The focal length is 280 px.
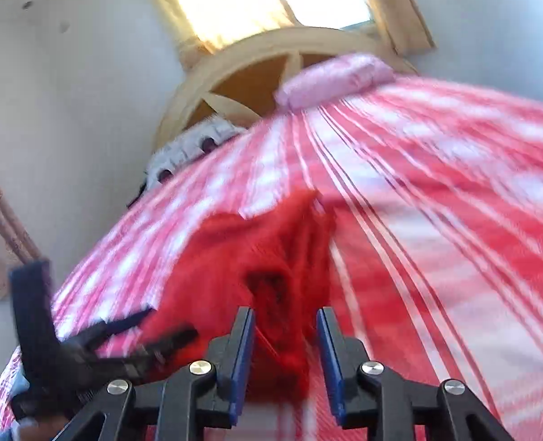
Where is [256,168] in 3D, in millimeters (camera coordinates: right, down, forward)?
(-39, -131, 692)

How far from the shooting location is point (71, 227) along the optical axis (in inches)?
61.70

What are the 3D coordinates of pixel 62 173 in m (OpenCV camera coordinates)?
(-1.545, -0.383, 1.607)

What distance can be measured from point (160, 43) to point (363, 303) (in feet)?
6.64

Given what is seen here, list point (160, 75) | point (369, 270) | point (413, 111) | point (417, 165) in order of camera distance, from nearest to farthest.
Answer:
point (369, 270) < point (417, 165) < point (413, 111) < point (160, 75)

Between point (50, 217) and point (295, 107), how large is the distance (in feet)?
5.46

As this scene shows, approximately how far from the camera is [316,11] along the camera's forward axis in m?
1.38

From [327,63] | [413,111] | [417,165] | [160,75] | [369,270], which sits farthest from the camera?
[160,75]

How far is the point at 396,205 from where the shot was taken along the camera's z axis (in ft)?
0.96

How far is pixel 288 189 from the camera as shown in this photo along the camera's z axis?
0.47 m

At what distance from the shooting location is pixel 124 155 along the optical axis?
74.92 inches

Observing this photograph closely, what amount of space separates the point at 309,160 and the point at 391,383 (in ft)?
1.73

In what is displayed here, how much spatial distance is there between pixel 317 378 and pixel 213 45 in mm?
1852

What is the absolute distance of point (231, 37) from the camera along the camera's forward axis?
1.46m

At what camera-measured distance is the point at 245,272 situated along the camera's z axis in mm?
189

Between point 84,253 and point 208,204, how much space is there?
1.55 m

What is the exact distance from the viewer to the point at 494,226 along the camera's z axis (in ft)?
0.62

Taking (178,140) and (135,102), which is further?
(135,102)

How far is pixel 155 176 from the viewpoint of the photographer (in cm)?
134.8

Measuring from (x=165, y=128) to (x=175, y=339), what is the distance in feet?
6.11

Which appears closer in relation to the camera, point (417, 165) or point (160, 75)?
point (417, 165)

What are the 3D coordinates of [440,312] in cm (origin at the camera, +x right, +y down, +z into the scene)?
(11.2, 6.0, 15.2)

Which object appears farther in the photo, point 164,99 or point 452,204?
point 164,99
